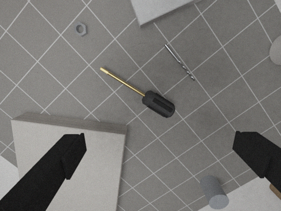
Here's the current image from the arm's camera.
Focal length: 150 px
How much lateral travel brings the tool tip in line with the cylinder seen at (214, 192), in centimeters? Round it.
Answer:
Estimate: 9 cm right.
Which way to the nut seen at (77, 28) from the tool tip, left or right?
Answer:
Confirmed: left.
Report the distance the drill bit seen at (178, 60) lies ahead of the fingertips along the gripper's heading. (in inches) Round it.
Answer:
4 in or so.
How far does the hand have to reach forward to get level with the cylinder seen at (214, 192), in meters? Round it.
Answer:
About 0.07 m, forward only.
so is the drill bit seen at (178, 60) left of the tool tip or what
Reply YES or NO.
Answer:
NO
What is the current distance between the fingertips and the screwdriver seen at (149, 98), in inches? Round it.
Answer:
That's about 3 in.
